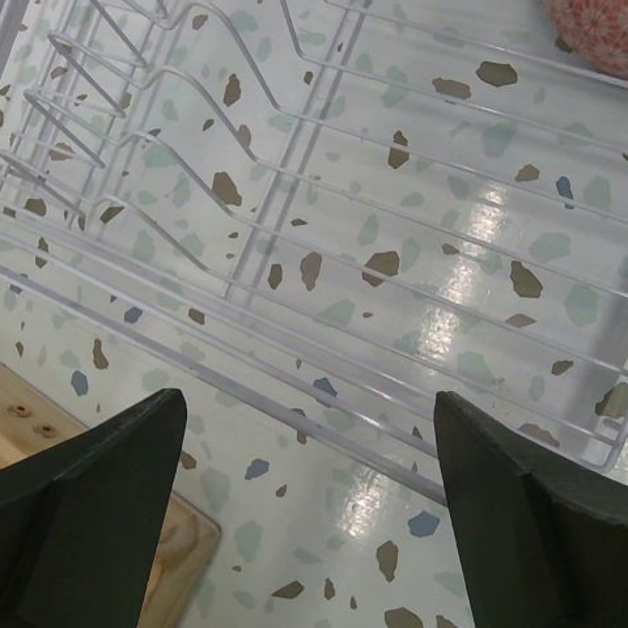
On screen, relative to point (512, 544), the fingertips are higher.
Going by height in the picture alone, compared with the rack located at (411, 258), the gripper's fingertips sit lower.
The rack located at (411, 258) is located 13.3 centimeters from the end effector's fingertips.
